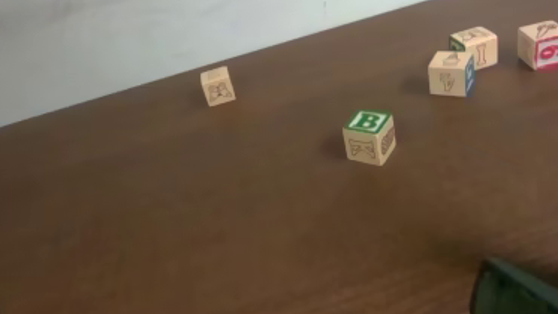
Check: point (290, 295) nearer than 51 centimetres to camera? Answer in JSON. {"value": true}
How far away does point (163, 6) sit from the point where this was shot in cm? Answer in JSON. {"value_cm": 56.8}
Give an estimate of the distance between point (290, 295) and point (163, 6). Give it in cm. Answer in JSON. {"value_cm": 39.9}
What is the distance between the camera and point (21, 144) in cm? Answer in JSON. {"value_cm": 55.8}
camera to point (531, 159) distance pls
Give it in cm. Answer in JSON. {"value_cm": 36.1}
